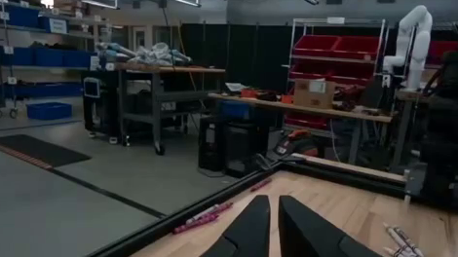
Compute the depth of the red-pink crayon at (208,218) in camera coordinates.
53.7cm

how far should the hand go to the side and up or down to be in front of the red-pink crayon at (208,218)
8.4cm to the left and 22.7cm down

